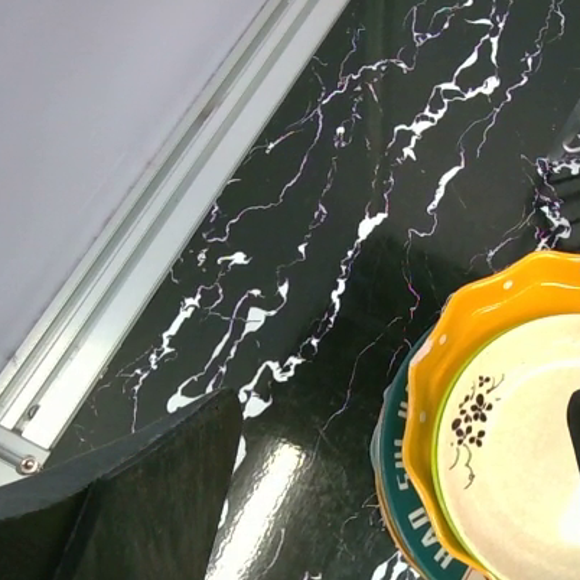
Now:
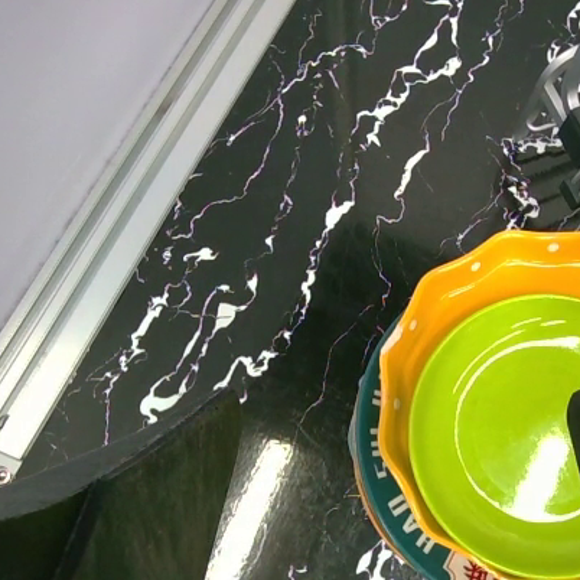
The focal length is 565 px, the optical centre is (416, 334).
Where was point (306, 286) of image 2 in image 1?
[336, 295]
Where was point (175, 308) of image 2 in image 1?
[206, 309]
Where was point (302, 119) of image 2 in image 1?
[340, 130]
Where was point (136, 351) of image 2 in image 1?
[166, 350]
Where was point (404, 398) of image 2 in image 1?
[430, 412]
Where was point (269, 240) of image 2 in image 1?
[301, 247]
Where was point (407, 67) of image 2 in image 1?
[446, 83]
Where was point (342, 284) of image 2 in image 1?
[372, 295]
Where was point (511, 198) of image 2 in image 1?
[543, 218]
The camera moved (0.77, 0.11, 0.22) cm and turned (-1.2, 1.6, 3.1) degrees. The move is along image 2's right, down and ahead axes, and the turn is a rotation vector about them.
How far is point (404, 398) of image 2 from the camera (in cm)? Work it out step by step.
In image 1: (430, 412)
Lens distortion: small
Without the rotation = (430, 412) rotated by (1.2, -1.6, -3.1) degrees = (418, 400)
Disparity in x = 418 - 404 = 14 px
Pixels from centre = 418 - 416 = 2 px
Depth = (focal length * move right - pixels from centre * move ahead) / disparity = (565 * 0.77 - 2 * 0.22) / 14 = (435.05 - 0.44) / 14 = 434.61 / 14 = 31.0 cm
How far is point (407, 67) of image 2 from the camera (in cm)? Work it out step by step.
In image 1: (446, 83)
Lens distortion: small
Without the rotation = (446, 83) rotated by (1.2, -1.6, -3.1) degrees = (416, 68)
Disparity in x = 416 - 407 = 9 px, too small to triangulate
Depth ≈ 45.6 cm
